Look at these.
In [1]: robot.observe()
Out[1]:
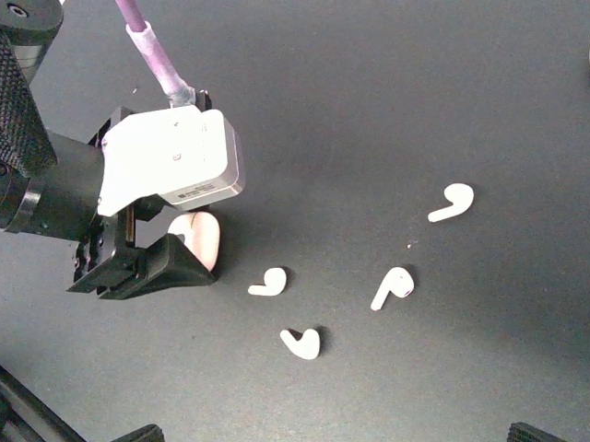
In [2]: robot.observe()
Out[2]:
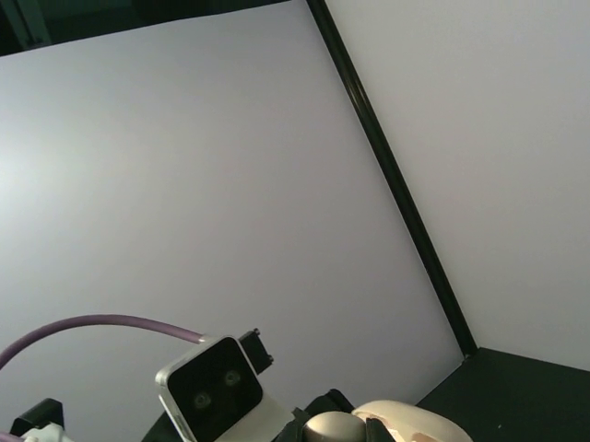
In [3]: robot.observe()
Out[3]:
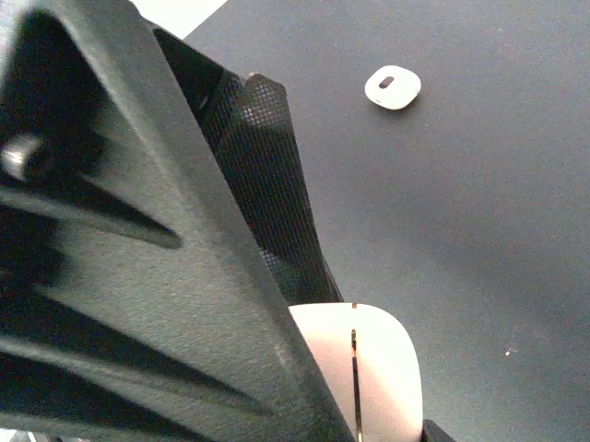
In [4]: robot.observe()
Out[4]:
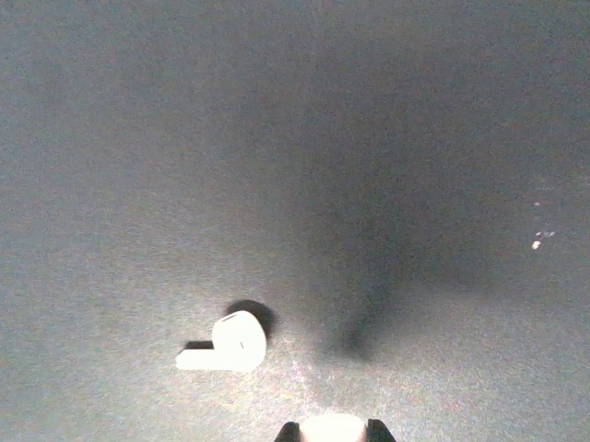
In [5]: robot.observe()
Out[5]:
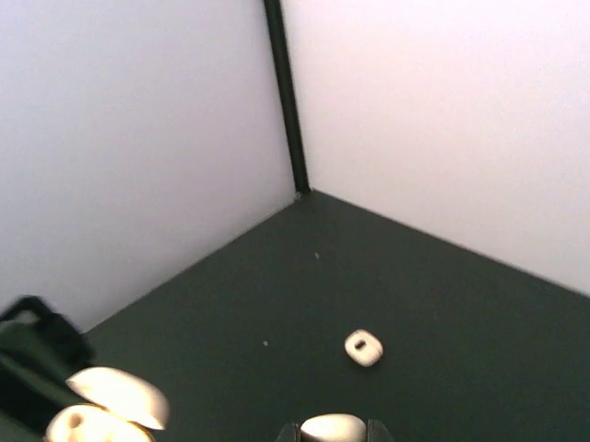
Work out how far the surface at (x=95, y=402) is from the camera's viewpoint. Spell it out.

twenty-one centimetres

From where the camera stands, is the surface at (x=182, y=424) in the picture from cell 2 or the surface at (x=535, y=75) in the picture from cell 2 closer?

the surface at (x=182, y=424) in the picture from cell 2

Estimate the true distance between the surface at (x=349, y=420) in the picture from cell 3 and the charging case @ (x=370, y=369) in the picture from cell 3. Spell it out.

one centimetre

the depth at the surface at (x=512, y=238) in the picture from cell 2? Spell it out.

seventy-two centimetres

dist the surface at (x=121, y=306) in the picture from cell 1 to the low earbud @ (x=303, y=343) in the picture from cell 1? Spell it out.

eighteen centimetres

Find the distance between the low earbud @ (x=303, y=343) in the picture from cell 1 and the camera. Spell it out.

twenty-six centimetres

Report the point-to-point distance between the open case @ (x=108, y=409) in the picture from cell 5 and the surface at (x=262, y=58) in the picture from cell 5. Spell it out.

eighty-two centimetres

